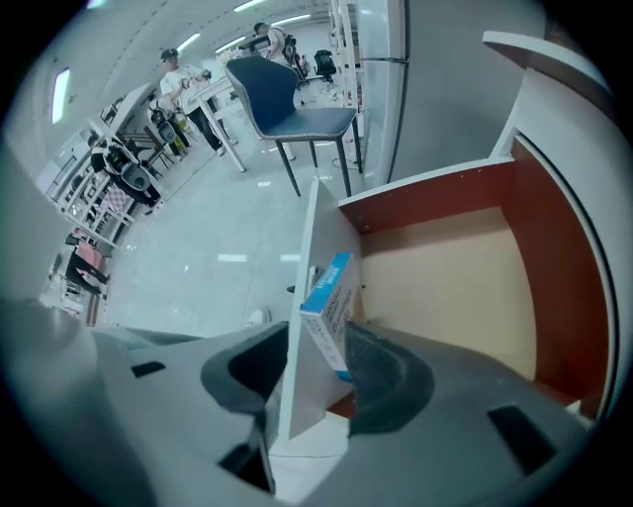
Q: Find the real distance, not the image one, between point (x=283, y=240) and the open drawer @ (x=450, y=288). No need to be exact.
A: Around 78 cm.
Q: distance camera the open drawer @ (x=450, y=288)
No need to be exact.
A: Around 17 cm.
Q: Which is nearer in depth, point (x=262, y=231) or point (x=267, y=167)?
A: Point (x=262, y=231).
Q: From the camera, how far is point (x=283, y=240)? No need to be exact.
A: Around 84 cm.
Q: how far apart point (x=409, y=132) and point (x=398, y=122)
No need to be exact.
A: Around 6 cm.
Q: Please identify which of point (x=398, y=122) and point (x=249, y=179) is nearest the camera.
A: Point (x=398, y=122).
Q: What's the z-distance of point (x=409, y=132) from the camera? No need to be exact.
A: Around 36 cm.
